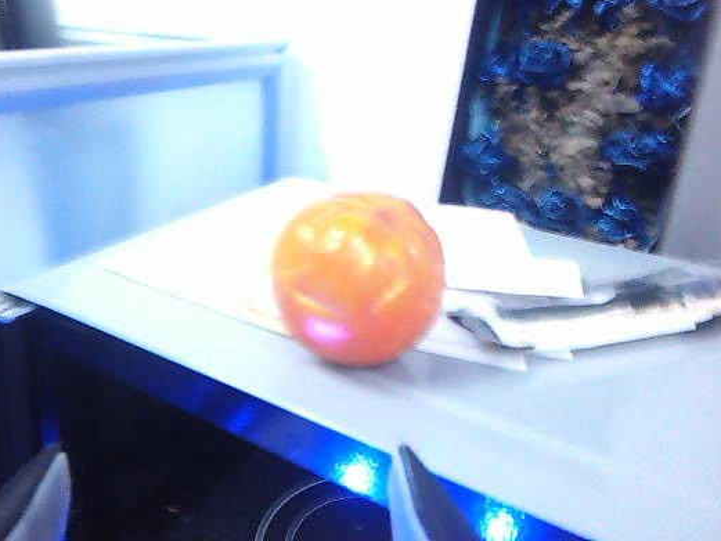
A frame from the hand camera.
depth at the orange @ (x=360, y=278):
248 millimeters
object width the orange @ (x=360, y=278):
73 millimeters
